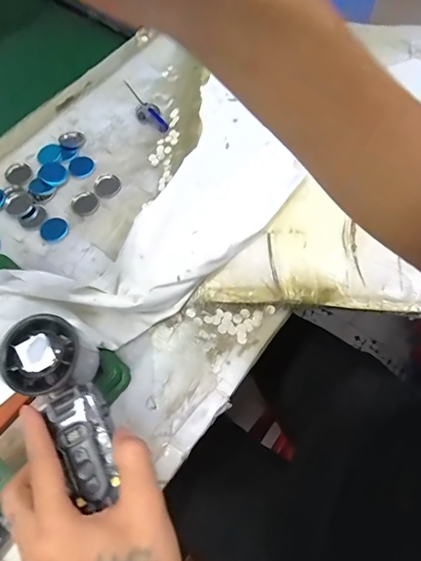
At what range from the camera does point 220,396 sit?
13.88 inches

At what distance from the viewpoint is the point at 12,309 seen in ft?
1.102

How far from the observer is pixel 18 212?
1.421ft

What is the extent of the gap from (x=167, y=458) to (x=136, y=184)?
0.304 meters

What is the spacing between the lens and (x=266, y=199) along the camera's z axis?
14.85 inches

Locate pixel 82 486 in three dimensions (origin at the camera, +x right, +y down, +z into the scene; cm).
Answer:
(-8.4, 13.6, 24.5)

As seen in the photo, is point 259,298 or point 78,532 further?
point 259,298

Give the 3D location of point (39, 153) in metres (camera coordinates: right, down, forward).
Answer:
(-0.215, -0.159, 0.467)

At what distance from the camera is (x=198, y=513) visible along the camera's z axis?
41.1 cm

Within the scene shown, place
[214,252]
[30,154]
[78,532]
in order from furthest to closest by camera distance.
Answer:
[30,154] → [214,252] → [78,532]

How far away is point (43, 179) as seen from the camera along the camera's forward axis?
0.448m

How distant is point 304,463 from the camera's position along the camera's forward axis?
1.440 ft

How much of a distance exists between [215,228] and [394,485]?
34.5cm

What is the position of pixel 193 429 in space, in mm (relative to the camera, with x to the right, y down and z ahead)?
(-15, 138, 343)

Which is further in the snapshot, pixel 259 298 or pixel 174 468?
pixel 259 298

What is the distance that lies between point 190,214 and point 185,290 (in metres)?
0.096

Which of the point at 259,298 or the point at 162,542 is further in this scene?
the point at 259,298

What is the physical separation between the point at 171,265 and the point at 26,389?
17.2 cm

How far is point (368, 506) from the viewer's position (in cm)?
40.7

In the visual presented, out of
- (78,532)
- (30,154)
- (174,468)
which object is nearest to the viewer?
(78,532)

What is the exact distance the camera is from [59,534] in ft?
0.673

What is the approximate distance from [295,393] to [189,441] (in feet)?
0.589

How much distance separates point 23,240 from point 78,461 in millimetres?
270
